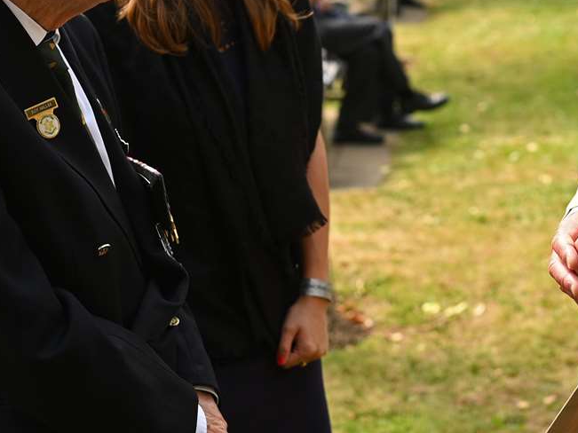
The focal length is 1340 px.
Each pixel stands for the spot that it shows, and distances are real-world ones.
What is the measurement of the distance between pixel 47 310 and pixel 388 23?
32.5 ft

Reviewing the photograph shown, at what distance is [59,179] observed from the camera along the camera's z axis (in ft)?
7.32

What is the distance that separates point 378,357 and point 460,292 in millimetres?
887

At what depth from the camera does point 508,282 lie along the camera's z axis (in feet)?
21.7

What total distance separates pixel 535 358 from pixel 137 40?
3200mm

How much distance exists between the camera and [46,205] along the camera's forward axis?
7.31ft

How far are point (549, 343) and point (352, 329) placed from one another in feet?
2.86

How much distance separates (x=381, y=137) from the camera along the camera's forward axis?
990cm

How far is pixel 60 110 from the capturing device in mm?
2311

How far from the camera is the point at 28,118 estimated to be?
2243 millimetres

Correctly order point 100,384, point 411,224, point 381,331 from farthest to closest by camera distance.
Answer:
point 411,224
point 381,331
point 100,384

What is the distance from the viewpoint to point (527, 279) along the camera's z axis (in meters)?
6.63

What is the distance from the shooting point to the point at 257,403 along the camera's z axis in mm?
3103

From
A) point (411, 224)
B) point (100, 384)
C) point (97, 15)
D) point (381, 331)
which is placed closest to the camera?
point (100, 384)

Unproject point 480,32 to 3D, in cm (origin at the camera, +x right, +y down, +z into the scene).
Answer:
(212, -204, 1479)

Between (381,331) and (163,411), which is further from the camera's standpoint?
(381,331)

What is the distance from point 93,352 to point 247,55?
1.07 metres

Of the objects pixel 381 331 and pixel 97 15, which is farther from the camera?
pixel 381 331

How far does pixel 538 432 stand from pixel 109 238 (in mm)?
3090

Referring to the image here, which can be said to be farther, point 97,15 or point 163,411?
point 97,15

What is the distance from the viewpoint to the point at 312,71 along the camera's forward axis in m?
3.26

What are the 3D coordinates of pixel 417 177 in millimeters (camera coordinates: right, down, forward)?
(845, -261, 8817)

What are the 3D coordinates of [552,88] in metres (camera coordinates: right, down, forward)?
(2.27, -1.10, 11.51)
